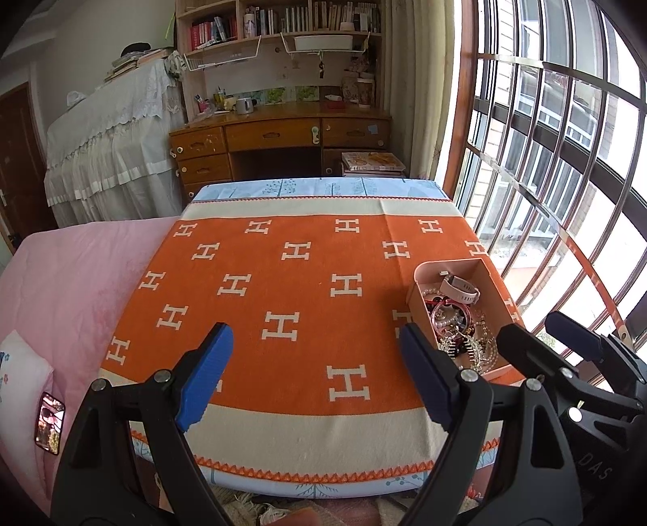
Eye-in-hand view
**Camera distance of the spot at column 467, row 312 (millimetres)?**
289

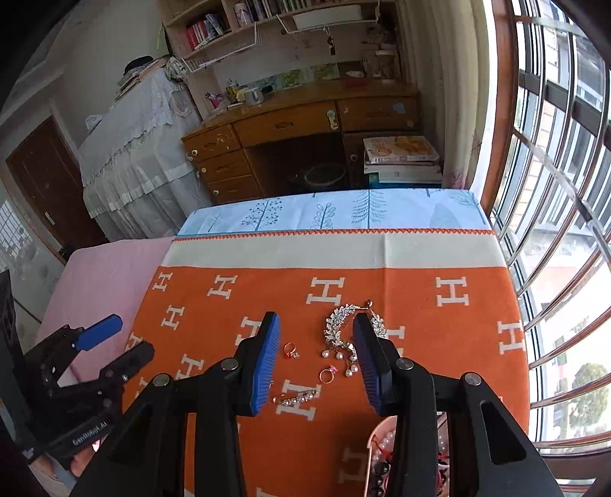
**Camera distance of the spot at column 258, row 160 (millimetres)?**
1146

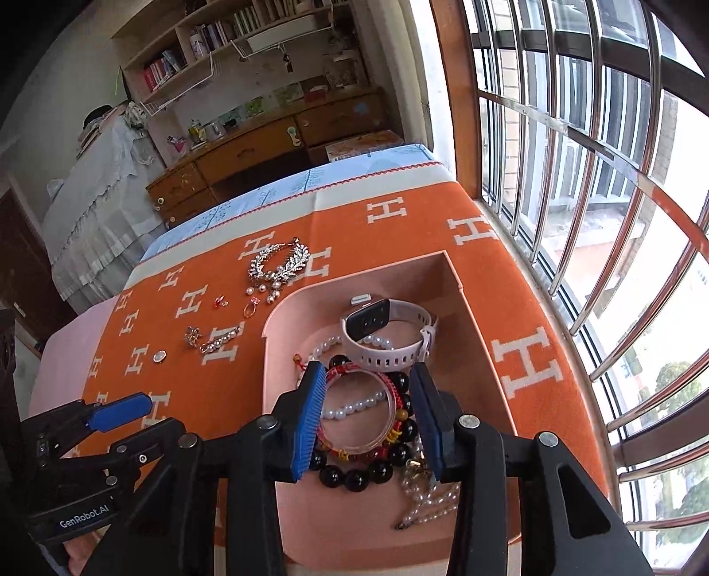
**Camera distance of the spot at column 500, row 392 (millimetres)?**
115

